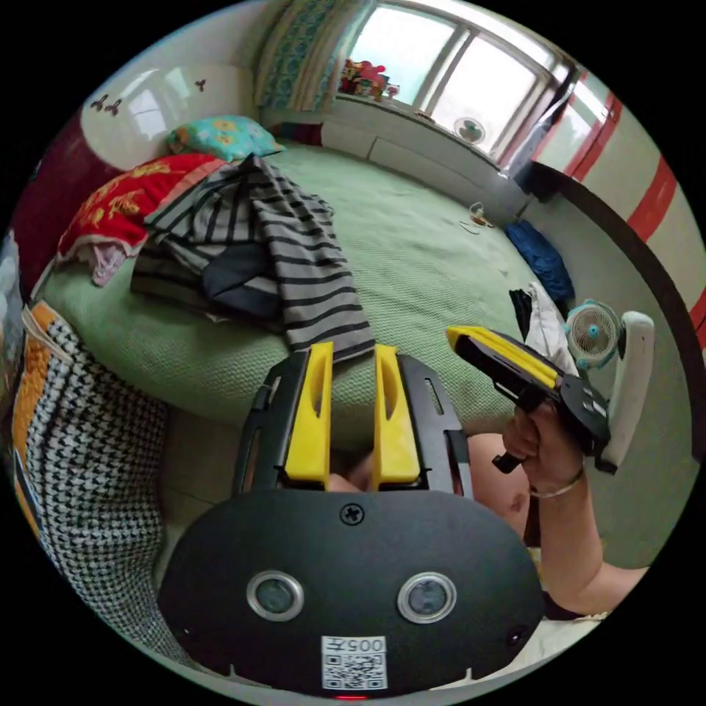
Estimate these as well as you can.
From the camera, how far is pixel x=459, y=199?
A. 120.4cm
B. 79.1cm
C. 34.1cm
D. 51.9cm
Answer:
A
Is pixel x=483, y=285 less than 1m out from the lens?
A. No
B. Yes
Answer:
B
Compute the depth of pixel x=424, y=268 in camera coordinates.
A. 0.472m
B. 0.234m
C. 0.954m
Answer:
A
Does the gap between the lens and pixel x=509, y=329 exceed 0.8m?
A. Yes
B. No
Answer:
B
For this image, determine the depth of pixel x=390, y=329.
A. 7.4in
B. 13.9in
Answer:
B
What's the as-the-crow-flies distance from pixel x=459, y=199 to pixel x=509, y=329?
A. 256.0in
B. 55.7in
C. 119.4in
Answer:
B
